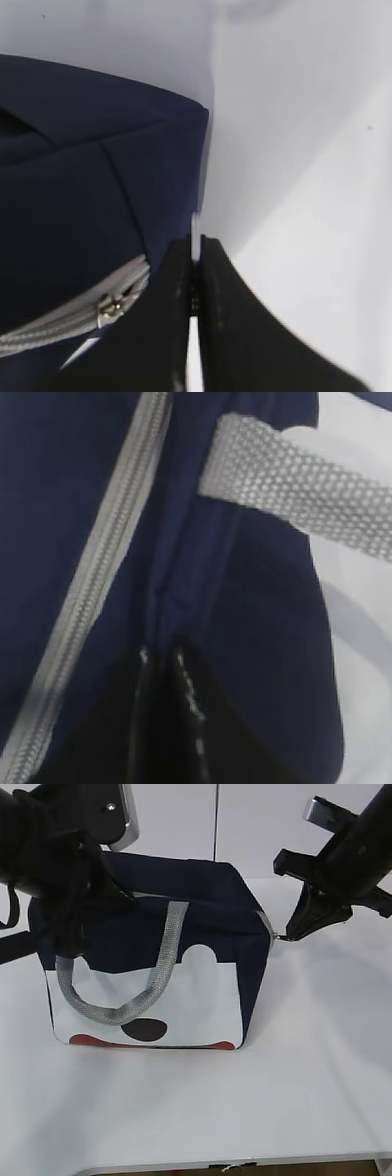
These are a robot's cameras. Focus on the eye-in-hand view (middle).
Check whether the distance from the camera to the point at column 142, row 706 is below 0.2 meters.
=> yes
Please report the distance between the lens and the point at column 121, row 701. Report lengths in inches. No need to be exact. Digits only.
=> 4
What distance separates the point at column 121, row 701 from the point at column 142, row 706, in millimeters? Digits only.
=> 4
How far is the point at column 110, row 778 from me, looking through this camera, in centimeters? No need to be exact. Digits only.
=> 7
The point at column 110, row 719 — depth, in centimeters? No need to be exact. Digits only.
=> 9
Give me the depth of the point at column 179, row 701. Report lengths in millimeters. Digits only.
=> 97
